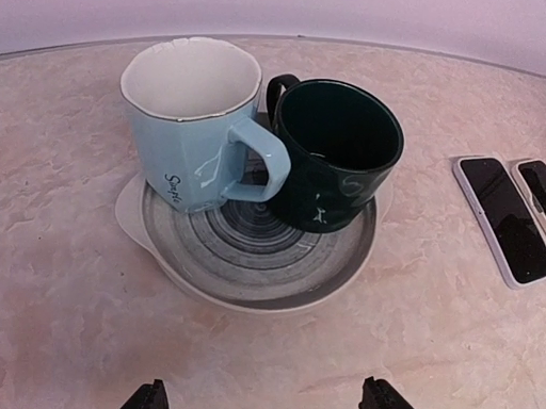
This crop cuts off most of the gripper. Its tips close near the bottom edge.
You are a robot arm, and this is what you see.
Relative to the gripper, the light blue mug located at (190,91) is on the left.
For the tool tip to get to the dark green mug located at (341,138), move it 0.066 meters to the right, 0.013 meters up and 0.225 meters forward.
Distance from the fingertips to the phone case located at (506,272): 0.306 meters.
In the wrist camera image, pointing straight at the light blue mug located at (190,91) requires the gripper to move up.
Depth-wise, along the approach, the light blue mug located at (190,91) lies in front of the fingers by 0.193 meters.
